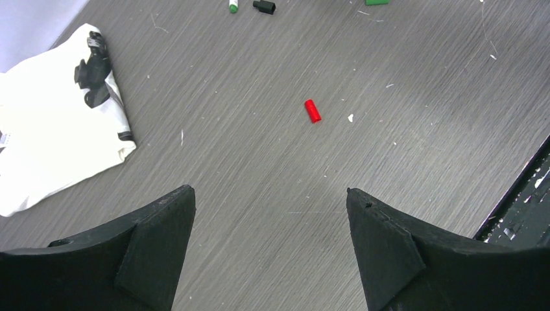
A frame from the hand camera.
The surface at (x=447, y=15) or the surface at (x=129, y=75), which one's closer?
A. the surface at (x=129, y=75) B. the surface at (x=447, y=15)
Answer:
B.
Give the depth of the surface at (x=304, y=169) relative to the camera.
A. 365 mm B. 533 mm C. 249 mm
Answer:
A.
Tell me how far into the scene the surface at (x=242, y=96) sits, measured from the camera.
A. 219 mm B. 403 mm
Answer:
B.
